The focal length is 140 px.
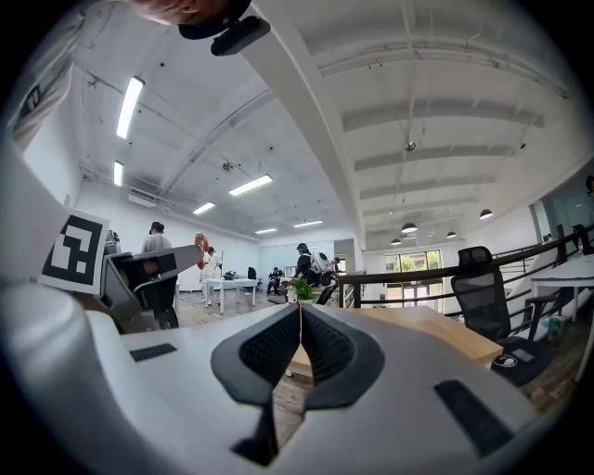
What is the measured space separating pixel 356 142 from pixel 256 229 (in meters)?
5.807

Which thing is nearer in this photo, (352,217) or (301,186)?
(352,217)

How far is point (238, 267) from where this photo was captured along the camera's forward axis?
21.513ft

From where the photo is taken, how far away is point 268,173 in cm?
383.0

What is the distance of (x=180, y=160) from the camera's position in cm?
261.1

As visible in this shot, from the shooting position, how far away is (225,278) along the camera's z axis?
3.470 meters

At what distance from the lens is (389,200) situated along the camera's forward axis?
5012mm

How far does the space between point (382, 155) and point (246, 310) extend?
557.9 centimetres

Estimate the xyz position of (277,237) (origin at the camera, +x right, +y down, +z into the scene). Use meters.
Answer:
(-1.173, 0.108, 7.034)

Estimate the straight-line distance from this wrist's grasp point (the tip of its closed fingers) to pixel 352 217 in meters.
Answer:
3.155

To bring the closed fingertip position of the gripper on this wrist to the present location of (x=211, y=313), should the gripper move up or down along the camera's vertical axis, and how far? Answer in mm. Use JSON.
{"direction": "down", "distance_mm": 1826}

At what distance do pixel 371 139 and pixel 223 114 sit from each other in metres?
3.113

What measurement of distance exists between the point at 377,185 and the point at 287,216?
432.7 centimetres

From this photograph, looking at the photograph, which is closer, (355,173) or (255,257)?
(355,173)

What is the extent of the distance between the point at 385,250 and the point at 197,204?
30.890 ft

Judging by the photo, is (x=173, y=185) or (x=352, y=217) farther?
(x=173, y=185)

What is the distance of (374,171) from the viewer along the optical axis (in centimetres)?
363.6

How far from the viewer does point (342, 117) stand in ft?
7.042

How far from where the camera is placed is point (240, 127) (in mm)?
2279

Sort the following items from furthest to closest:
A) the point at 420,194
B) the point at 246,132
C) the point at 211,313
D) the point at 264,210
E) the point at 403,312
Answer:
the point at 264,210
the point at 420,194
the point at 211,313
the point at 246,132
the point at 403,312

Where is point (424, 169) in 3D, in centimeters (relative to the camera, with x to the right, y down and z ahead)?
(379.8, -203.5, 319.9)

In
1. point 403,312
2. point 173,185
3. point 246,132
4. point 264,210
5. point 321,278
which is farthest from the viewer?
point 264,210

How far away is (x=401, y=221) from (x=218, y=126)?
8.176 metres

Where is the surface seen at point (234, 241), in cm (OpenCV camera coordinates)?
(-332.8, 29.6, 669.6)

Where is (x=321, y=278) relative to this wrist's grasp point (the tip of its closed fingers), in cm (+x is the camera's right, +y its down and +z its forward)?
(23.4, 40.3, 133.3)

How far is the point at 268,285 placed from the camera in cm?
593.1

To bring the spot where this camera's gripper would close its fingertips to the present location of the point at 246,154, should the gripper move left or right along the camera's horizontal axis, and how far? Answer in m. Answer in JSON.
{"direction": "left", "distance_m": 1.318}
